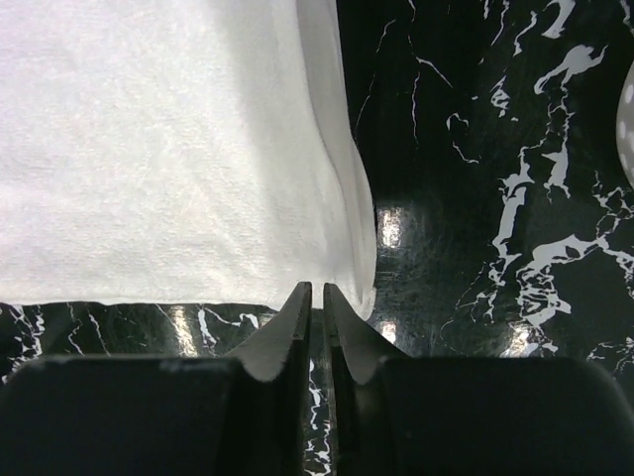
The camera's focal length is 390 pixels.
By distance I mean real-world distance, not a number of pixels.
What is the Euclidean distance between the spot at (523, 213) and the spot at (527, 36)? 6.9 cm
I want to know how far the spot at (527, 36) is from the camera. 13.4 cm
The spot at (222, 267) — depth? 20.0 cm
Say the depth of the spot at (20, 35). 15.8 cm
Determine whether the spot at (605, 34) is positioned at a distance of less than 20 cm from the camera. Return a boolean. true
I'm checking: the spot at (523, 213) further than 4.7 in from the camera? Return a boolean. true
